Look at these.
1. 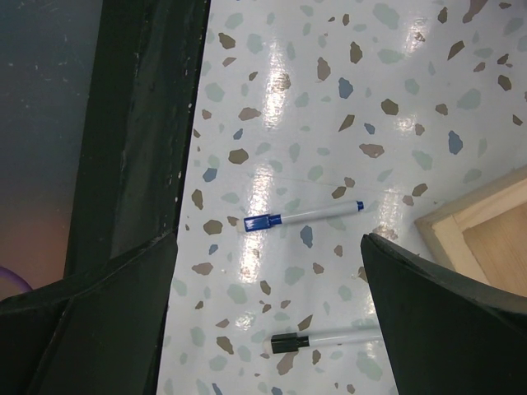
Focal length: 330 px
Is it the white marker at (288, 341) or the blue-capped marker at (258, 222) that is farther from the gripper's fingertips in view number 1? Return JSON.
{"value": "white marker"}

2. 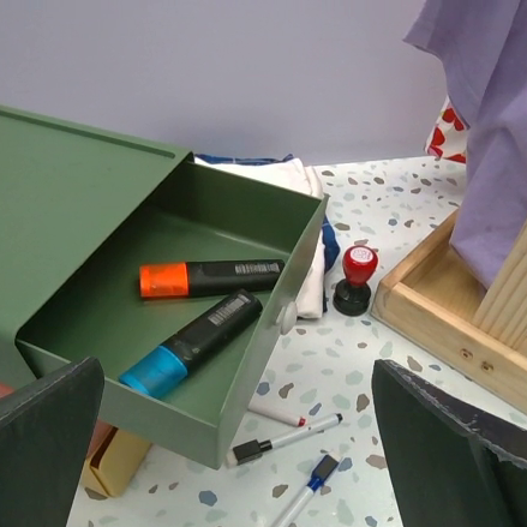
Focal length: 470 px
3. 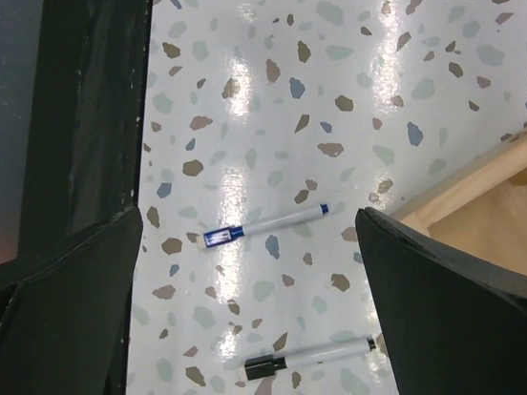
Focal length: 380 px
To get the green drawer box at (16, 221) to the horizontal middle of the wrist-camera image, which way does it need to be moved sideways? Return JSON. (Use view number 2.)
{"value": "right"}

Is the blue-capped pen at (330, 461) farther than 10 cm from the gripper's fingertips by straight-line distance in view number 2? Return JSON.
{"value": true}

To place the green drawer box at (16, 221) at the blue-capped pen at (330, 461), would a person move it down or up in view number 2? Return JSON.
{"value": "down"}

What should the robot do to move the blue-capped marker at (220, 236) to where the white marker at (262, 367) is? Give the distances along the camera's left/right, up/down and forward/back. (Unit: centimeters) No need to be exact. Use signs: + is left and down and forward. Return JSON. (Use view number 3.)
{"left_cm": -4, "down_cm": 10, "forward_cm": -2}

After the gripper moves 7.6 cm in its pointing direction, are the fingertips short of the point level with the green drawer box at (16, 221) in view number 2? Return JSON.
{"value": true}

